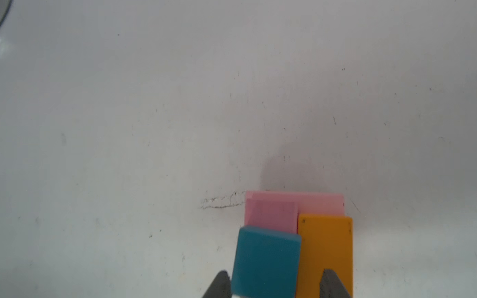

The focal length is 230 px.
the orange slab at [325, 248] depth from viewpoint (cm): 11.1
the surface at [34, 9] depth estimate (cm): 24.5
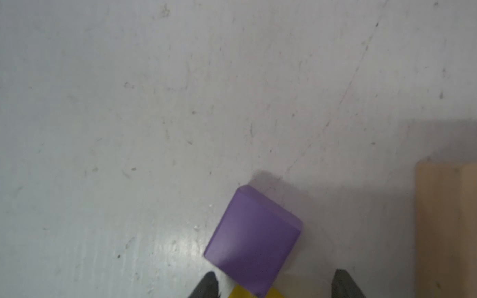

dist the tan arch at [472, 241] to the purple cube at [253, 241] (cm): 6.8
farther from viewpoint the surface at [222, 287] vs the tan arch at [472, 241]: surface at [222, 287]
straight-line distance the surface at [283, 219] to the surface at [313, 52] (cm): 6.6
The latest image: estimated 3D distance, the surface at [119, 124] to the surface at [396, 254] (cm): 13.4
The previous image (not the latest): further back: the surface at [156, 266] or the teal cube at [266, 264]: surface at [156, 266]
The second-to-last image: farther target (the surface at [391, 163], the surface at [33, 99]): surface at [33, 99]
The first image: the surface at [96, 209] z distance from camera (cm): 19.2
